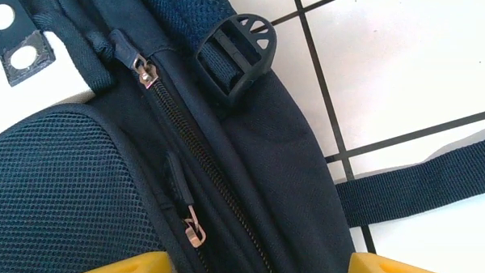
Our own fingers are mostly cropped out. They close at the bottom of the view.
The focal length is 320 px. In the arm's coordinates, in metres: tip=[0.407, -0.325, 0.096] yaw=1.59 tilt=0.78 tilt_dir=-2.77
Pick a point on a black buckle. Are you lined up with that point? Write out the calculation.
Black buckle: at (238, 47)
Going straight down, the gripper lands at: (311, 253)
Gap right in the picture: about -0.015 m
Gap up in the picture: about 0.088 m
Picture right, in the arm's axes = (cos(yaw), sin(yaw)) = (cos(1.59), sin(1.59)) = (-0.019, 1.000)
Picture up, in the arm's axes = (-sin(yaw), cos(yaw)) = (-1.000, -0.019)
Move = gap right * picture right + gap up * picture up = -0.015 * (-0.019, 1.000) + 0.088 * (-1.000, -0.019) = (-0.088, -0.017) m
New position = tip + move = (0.407, -0.325) + (-0.088, -0.017) = (0.319, -0.342) m
Length of the move = sqrt((-0.088)^2 + (-0.017)^2) = 0.090 m
Lined up (within 0.02 m)? 0.090 >= 0.02, so no
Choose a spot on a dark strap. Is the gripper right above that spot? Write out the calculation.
Dark strap: at (426, 185)
Going straight down, the gripper lands at: (311, 253)
Gap right in the picture: about 0.060 m
Gap up in the picture: about 0.034 m
Picture right, in the arm's axes = (cos(yaw), sin(yaw)) = (cos(1.59), sin(1.59)) = (-0.019, 1.000)
Picture up, in the arm's axes = (-sin(yaw), cos(yaw)) = (-1.000, -0.019)
Move = gap right * picture right + gap up * picture up = 0.060 * (-0.019, 1.000) + 0.034 * (-1.000, -0.019) = (-0.035, 0.059) m
New position = tip + move = (0.407, -0.325) + (-0.035, 0.059) = (0.372, -0.266) m
Length of the move = sqrt((-0.035)^2 + 0.059^2) = 0.069 m
Lined up (within 0.02 m)? 0.069 >= 0.02, so no
